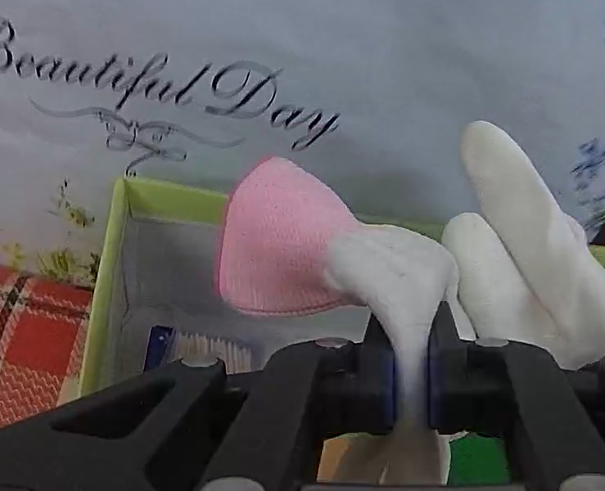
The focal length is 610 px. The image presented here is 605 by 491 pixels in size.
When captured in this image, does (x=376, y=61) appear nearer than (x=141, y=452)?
No

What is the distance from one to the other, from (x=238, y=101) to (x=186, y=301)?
10.8cm

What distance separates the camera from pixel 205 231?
0.269m

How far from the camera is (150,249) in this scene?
0.275 meters

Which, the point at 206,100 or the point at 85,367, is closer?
the point at 85,367

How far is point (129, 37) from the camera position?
0.739 ft

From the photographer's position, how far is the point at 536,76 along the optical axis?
234 millimetres

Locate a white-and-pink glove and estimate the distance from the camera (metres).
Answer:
(534,259), 0.179 metres

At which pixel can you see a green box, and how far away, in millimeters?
[108,268], 222 millimeters

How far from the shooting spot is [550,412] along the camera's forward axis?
0.076 metres

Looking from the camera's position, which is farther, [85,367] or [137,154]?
[137,154]

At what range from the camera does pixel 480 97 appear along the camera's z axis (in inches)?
9.52

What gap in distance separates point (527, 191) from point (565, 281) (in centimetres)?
3.2

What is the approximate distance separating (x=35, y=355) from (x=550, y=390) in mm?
262

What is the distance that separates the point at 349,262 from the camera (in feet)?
0.496

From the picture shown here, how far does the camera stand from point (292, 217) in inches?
6.87

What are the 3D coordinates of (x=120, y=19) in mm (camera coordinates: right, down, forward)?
(-74, -85, 220)

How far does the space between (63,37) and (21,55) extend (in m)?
0.023

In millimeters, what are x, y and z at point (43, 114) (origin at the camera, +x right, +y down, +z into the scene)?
(-118, -54, 251)
